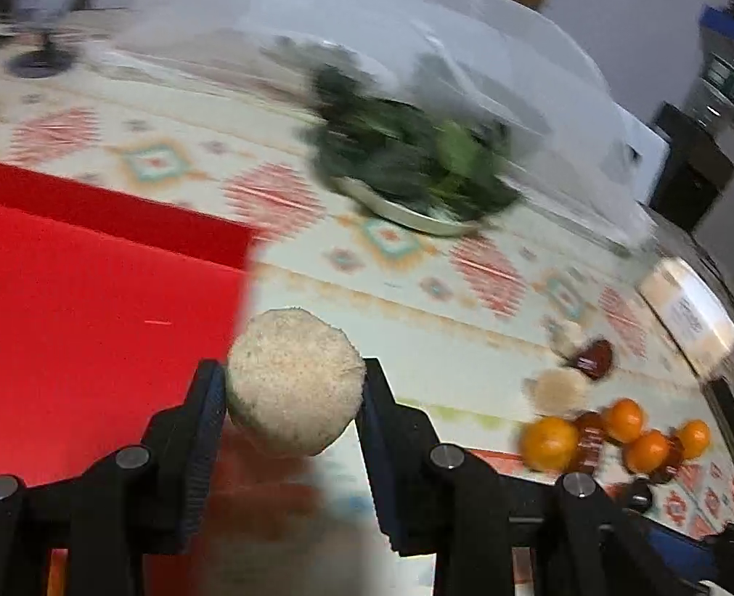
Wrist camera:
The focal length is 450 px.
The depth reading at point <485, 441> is 9.7 inches.
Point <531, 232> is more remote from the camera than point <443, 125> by 3.4 inches.
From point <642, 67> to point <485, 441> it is 67.3 inches.
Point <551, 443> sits 9.0 inches from the camera.
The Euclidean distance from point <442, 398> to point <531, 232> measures 10.4 inches.
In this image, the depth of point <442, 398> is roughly 10.0 inches.
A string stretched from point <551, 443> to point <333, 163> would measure 9.8 inches.
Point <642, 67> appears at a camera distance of 50.6 inches.
